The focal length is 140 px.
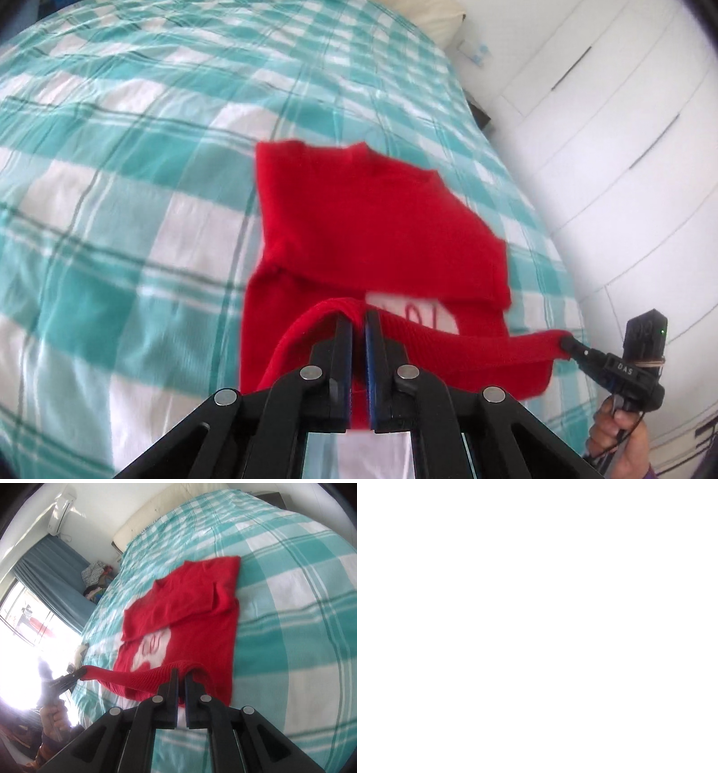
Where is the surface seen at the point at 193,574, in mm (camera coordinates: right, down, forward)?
(32, -159, 325)

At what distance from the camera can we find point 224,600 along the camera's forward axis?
0.735 feet

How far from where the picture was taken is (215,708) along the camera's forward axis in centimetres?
6.7

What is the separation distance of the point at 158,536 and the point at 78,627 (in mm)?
1729

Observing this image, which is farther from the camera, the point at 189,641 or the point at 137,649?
the point at 137,649

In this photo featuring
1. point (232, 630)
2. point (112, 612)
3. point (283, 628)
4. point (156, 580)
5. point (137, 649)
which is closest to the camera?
point (283, 628)

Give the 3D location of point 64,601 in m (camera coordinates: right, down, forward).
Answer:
(-1.719, -0.523, 1.449)

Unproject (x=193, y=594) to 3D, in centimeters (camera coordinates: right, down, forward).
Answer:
(2.9, -9.1, 28.7)

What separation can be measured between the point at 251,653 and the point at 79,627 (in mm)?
2291

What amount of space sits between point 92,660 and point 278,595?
0.74 meters

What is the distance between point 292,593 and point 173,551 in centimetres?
65.3

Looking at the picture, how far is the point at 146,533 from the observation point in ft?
3.88

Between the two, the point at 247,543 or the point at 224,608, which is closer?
the point at 224,608

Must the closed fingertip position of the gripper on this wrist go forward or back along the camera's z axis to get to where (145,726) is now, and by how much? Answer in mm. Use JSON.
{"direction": "back", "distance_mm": 74}

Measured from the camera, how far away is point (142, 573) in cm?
75.0

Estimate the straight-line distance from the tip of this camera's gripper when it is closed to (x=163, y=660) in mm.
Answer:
124

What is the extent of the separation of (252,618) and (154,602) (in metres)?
0.29

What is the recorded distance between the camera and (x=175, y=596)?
0.33 m

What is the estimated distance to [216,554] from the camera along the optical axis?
1.047 feet

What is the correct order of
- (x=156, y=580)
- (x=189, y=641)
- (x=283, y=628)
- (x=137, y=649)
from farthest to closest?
(x=156, y=580) > (x=137, y=649) > (x=189, y=641) > (x=283, y=628)

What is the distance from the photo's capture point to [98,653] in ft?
1.78

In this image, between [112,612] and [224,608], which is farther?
[112,612]

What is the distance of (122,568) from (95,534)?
105.9 cm

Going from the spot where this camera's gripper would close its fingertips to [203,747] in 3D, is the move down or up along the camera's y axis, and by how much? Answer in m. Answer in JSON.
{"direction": "down", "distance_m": 0.106}

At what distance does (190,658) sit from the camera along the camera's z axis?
215mm

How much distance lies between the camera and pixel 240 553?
0.26 metres

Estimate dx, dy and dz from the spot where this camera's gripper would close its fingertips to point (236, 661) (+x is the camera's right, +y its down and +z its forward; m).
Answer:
(0.074, -0.004, 0.041)
